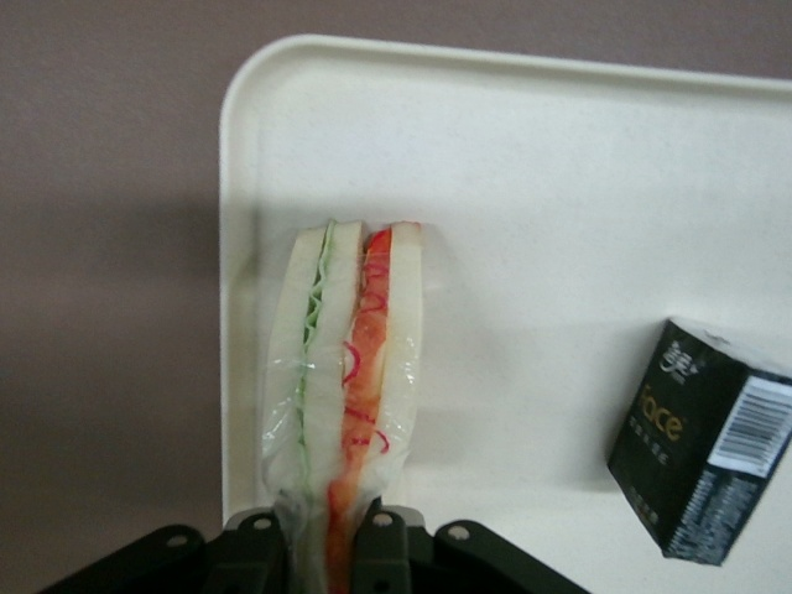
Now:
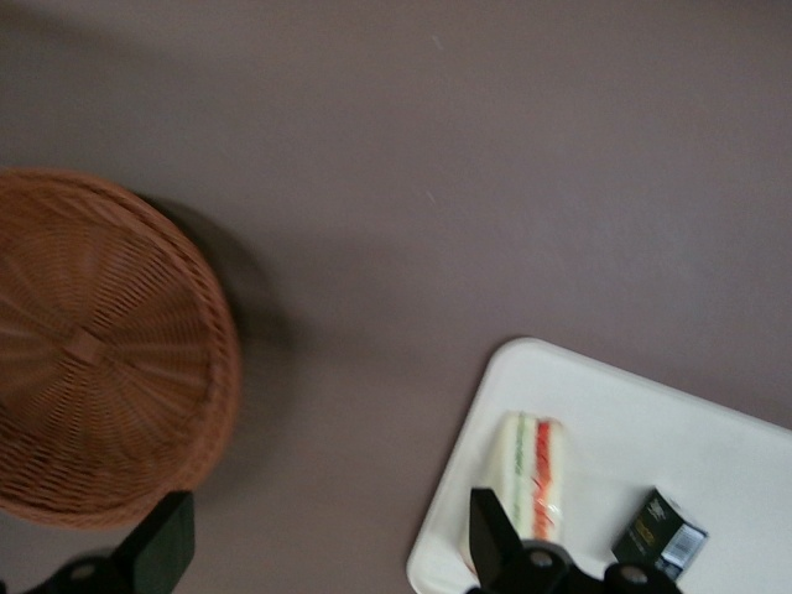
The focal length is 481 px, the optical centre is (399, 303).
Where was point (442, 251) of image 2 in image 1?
out of view
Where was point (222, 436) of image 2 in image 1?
out of view
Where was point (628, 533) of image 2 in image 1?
[629, 429]
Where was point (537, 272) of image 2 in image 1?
out of view
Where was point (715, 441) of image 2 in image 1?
[788, 181]
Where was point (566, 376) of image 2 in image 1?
[409, 114]
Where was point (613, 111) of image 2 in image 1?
out of view
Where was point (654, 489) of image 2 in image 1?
[667, 324]
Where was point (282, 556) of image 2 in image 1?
out of view
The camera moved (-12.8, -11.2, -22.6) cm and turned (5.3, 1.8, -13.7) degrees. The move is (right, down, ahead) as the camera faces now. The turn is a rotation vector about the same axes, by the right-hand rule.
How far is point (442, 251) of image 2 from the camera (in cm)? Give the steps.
Match in image 1: out of view, so can't triangulate
Depth by eye ≈ 39.7 cm
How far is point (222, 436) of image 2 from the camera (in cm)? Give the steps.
Match in image 1: out of view, so can't triangulate
Depth by eye ≈ 38.0 cm
